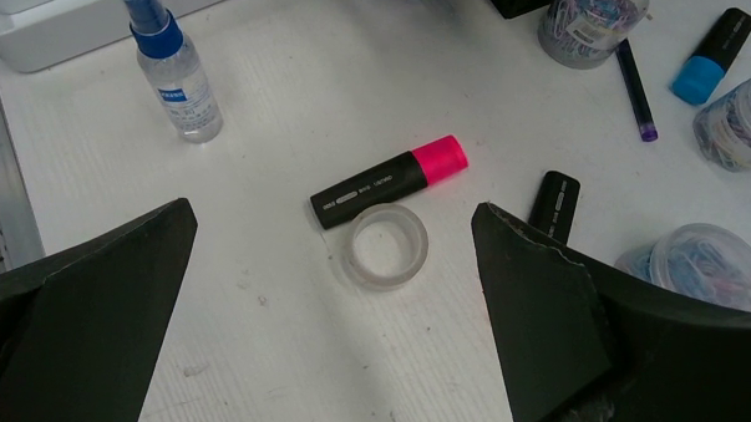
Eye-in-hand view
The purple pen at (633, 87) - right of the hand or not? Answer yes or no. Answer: Yes
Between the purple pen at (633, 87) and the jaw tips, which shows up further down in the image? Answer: The jaw tips
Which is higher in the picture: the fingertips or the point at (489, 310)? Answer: The fingertips
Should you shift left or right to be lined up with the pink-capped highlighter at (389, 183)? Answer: Right
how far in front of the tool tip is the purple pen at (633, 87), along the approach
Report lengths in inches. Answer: 7.6 inches
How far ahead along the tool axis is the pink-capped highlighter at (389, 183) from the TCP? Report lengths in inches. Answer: 4.1 inches
